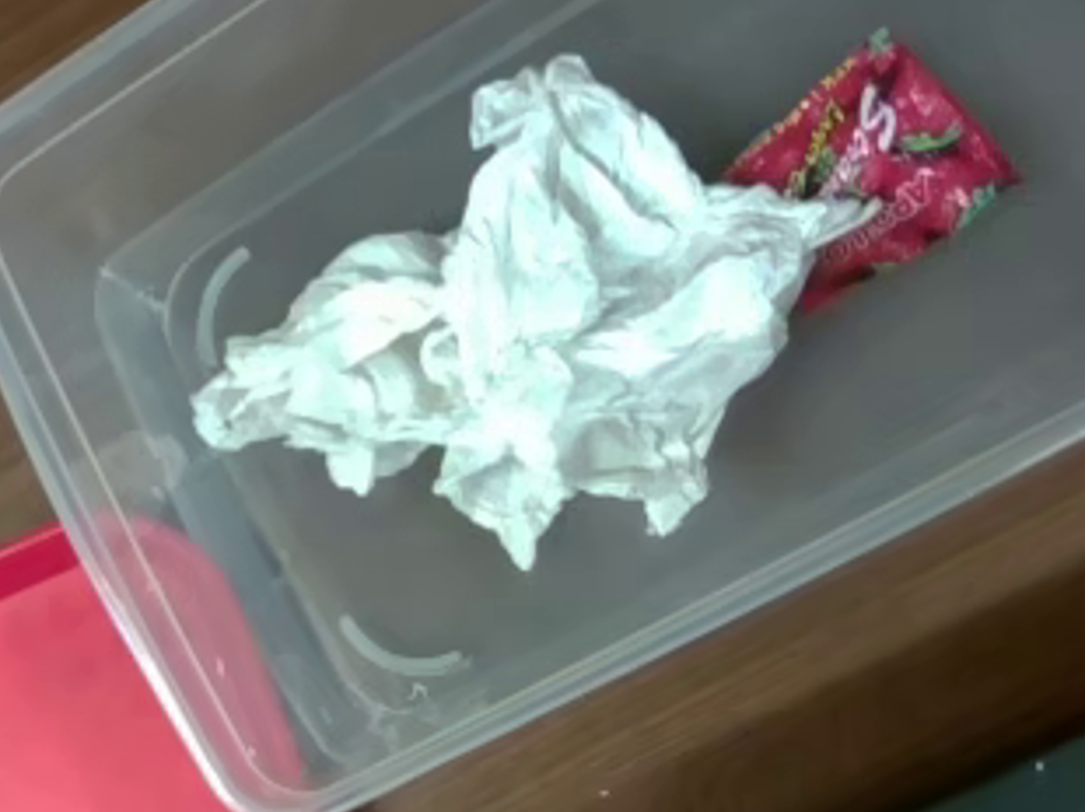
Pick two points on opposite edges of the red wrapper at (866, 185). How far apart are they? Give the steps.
Real span ≈ 5.3 cm
Opposite edges: (799, 102), (919, 252)
Span in pixels = sqrt((919 - 799)^2 + (252 - 102)^2) = 192 px
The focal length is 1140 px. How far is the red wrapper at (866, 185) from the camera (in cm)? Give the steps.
Depth = focal length * real span / span in pixels = 1140 * 5.3 / 192 = 31.5 cm
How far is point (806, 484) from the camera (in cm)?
32.7
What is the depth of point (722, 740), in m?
0.332
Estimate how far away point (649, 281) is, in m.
0.307
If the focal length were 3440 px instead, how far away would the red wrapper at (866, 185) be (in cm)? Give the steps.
Depth = focal length * real span / span in pixels = 3440 * 5.3 / 192 = 95.0 cm
